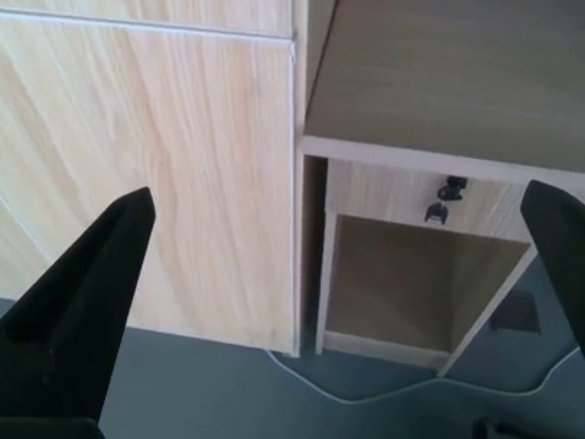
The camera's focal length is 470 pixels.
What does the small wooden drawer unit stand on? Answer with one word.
Floor

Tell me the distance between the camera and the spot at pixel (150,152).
The depth is 498 mm.

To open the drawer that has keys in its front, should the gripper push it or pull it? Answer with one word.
Pull

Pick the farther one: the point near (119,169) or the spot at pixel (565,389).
The farther one is the spot at pixel (565,389).

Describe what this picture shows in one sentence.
Between two black gripper fingers, the view shows light wood-grain furniture, including a large panel and a desk with a small unit under it, with a pale cable running along a grey floor.

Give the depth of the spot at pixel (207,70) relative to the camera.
Its depth is about 401 mm.

